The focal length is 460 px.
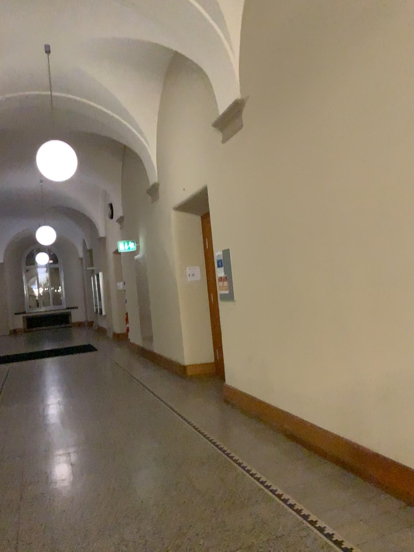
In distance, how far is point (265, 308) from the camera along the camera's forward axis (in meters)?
4.48

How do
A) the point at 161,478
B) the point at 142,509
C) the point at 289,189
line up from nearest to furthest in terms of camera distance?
the point at 142,509, the point at 161,478, the point at 289,189

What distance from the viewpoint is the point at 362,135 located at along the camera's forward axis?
2986 millimetres

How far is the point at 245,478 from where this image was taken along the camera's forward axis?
11.1 ft

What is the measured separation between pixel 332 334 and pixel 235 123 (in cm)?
247

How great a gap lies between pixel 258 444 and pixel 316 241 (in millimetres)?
1870

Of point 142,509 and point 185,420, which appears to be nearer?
point 142,509

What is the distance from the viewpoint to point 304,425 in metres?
3.89

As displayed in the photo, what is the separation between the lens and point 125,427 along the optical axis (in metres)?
4.85

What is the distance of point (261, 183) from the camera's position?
4.34 metres

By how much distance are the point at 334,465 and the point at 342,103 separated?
263 centimetres

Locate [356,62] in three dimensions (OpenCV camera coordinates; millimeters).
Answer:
(982, -1360, 3000)

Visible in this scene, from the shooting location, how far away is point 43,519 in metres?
3.04

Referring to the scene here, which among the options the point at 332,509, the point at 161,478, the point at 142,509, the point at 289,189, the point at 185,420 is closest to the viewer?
the point at 332,509

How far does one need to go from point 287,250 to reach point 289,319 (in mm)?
614

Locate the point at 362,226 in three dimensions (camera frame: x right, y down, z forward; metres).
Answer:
(1.05, -0.29, 3.08)

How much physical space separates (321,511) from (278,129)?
116 inches

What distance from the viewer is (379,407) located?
9.96 feet

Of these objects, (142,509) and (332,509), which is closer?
(332,509)

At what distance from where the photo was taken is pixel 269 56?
4023 mm

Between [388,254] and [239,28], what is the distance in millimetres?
2940

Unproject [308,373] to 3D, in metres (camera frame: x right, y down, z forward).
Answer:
(0.86, 0.86, 3.83)
